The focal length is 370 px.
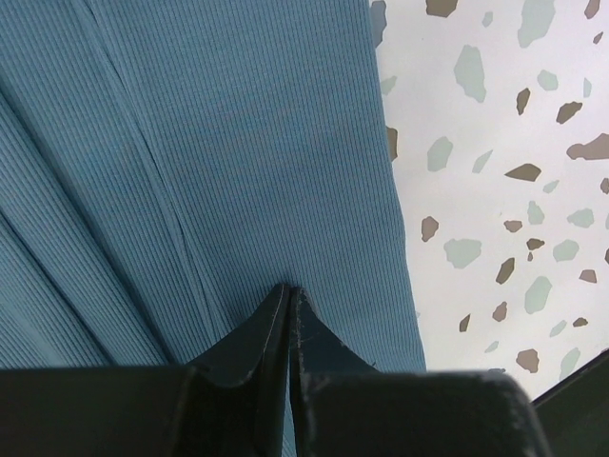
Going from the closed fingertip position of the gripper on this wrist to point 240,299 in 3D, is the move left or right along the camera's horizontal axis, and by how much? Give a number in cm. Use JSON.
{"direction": "left", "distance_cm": 2.0}

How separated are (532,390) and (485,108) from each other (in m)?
0.16

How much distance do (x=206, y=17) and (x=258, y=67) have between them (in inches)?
0.84

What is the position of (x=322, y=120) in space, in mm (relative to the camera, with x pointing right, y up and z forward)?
(4, 40, 134)

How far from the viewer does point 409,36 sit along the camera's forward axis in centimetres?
13.4

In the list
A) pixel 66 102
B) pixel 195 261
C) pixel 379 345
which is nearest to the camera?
pixel 66 102

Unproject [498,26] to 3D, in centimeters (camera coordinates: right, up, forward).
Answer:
(7.2, 7.9, 14.0)

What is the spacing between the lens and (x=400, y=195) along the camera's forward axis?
0.15 metres

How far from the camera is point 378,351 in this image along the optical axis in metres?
0.17

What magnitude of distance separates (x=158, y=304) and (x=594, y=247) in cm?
21.0

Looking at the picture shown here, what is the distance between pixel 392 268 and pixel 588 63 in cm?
11.9

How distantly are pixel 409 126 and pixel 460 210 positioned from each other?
0.149 feet

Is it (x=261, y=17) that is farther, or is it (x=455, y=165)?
(x=455, y=165)

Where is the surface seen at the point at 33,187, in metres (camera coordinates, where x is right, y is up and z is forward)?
(-0.089, 0.014, 0.118)

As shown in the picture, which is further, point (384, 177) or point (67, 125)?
point (384, 177)

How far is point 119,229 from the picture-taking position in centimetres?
12.9

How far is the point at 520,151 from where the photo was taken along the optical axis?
0.525ft

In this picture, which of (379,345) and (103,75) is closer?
(103,75)

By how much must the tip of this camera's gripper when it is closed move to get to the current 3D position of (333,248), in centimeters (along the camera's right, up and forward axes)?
(1.7, 1.7, 0.3)

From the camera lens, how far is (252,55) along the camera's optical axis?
0.403 ft

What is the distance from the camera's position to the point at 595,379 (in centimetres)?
21.9

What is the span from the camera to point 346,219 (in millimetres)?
149

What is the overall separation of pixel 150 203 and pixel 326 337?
0.262ft

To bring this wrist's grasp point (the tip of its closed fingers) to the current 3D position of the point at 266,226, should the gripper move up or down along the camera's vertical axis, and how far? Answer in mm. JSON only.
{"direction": "up", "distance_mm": 26}

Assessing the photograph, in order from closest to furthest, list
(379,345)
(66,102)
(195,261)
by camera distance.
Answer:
(66,102), (195,261), (379,345)

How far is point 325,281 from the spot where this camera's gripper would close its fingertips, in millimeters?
16

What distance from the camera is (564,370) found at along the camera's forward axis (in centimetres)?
21.2
